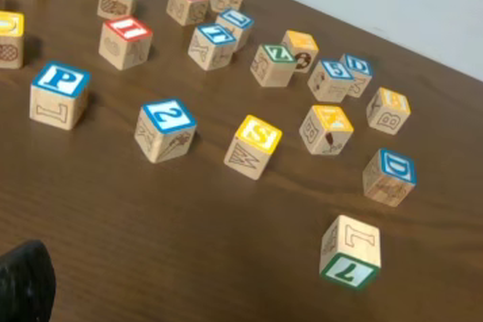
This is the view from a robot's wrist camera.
Does moving the pale-sided cube at pixel 167,121 rightward, as the camera sees it, eat into the gap between it and the yellow-faced cube at pixel 257,137?

yes

Would pushing the pale-sided cube at pixel 167,121 toward the yellow-faced cube at pixel 257,137 send it rightward in this image?

yes

